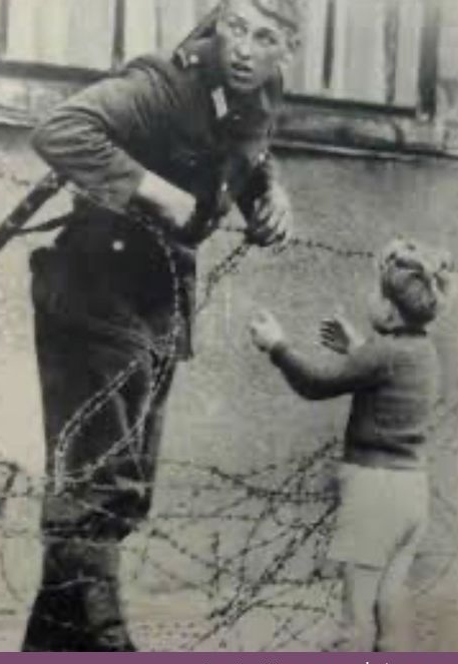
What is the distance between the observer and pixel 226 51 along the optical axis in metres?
3.72

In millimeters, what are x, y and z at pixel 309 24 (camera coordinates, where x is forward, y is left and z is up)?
(3763, -215, 825)

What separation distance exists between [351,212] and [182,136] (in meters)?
0.51

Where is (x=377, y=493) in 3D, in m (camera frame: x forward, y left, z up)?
(3.88, -0.41, -0.45)

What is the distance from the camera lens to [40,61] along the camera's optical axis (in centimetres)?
366

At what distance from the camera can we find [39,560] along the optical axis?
3.72 m

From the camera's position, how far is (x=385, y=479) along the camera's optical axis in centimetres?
388

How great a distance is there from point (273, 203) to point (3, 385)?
34.4 inches

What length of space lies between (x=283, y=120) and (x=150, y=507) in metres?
1.11

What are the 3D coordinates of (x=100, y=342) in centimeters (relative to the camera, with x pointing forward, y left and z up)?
(372, 34, -3)

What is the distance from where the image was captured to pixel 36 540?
372 centimetres

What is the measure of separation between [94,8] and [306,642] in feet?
5.94

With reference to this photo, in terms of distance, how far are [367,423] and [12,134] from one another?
1.24 m

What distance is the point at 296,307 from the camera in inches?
151

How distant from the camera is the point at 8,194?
366cm

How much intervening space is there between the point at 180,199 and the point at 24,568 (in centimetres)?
106

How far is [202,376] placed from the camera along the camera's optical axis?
3.81 m

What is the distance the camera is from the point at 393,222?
3899 millimetres
